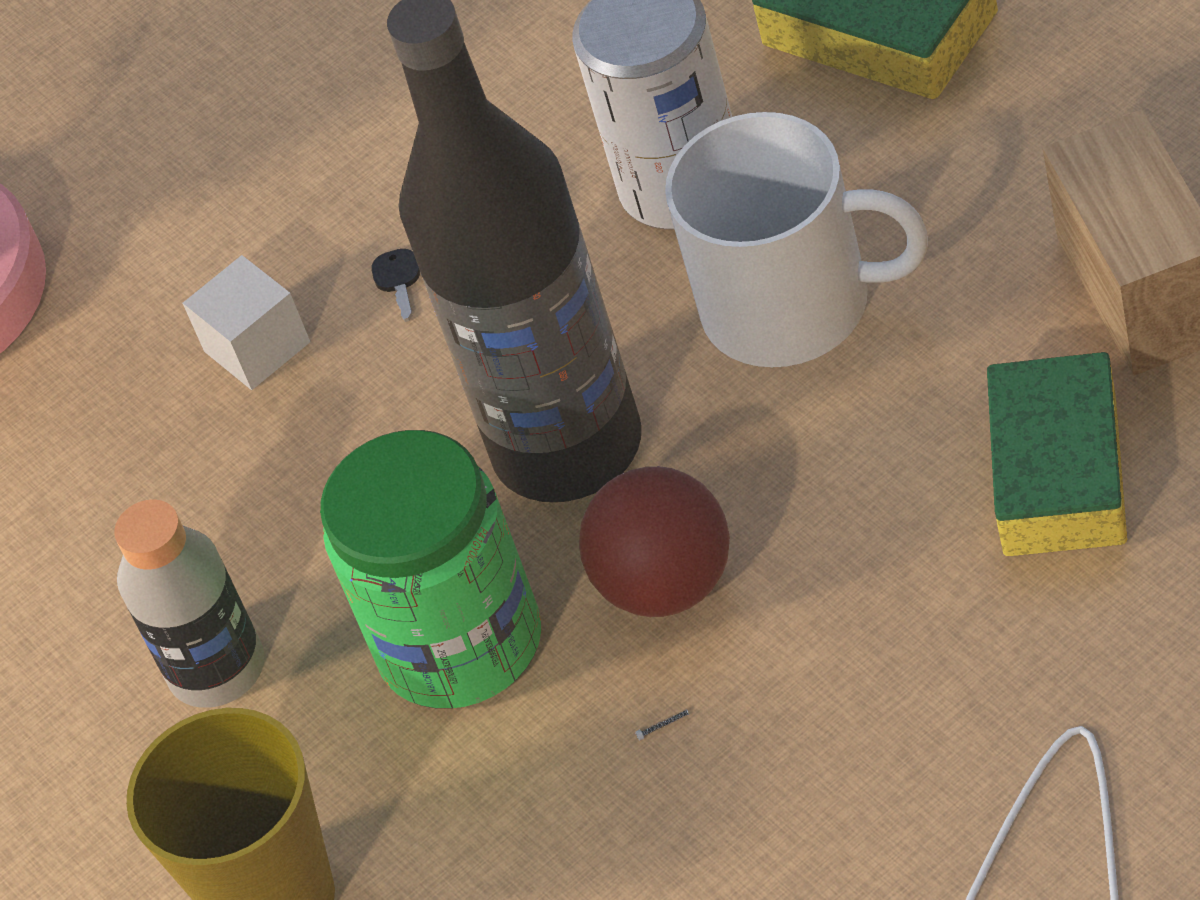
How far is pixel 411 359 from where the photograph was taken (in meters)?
1.941

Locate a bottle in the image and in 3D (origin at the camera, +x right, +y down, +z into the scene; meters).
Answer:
[509, 275], at (-0.041, -0.078, 1.736)

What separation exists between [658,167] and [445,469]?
0.251m

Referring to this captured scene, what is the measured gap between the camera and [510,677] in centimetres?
179.8

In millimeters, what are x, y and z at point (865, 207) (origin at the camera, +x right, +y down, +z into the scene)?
(126, -115, 1840)

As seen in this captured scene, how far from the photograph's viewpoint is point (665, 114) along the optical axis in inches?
74.24

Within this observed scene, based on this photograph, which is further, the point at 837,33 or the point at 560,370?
the point at 837,33

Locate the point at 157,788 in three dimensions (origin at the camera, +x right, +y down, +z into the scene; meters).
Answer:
(-0.196, 0.150, 1.713)

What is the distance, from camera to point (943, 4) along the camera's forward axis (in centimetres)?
196.3

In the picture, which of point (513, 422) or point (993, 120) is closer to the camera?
point (513, 422)

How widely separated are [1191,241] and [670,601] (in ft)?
0.967

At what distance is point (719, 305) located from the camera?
1867 millimetres

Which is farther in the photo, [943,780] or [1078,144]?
[1078,144]

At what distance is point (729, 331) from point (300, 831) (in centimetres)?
35.4

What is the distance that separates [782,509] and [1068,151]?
0.219 m

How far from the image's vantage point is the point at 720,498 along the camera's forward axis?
1850 millimetres

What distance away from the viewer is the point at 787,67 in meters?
2.010

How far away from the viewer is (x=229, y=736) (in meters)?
1.720

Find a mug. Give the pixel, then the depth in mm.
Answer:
(790, 271), 1837 mm
